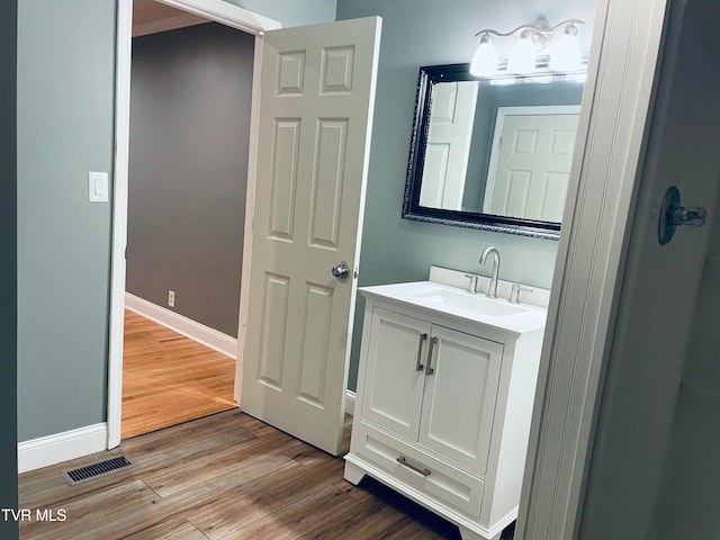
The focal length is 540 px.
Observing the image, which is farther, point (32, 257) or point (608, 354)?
point (32, 257)

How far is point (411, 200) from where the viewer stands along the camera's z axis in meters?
2.72

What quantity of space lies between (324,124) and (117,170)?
928 mm

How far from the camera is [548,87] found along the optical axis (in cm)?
220

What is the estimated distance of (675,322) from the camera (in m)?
1.08

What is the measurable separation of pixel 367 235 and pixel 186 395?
1.41 meters

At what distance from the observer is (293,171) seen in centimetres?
262

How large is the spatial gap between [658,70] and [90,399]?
2455 mm

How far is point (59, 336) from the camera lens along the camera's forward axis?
2.24 meters

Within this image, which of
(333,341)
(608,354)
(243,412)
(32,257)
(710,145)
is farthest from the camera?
(243,412)

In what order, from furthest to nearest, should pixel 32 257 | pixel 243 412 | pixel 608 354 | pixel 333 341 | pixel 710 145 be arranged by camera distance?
pixel 243 412 → pixel 333 341 → pixel 32 257 → pixel 710 145 → pixel 608 354

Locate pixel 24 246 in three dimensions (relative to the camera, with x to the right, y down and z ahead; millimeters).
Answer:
(-1303, -90, 2078)

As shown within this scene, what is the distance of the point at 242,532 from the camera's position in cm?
196

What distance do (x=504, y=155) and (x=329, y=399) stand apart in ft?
4.55

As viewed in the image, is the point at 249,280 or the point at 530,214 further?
the point at 249,280

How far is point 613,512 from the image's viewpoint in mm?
1003

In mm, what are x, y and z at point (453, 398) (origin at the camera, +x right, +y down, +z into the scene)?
(350, 480, 1994)

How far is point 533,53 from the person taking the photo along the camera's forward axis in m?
2.20

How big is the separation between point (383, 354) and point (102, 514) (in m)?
1.21

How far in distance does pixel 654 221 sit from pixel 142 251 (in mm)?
4336

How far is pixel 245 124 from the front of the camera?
3.57 m

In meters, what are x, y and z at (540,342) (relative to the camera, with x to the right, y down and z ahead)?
(0.66, 0.27, 1.97)

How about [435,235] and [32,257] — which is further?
[435,235]
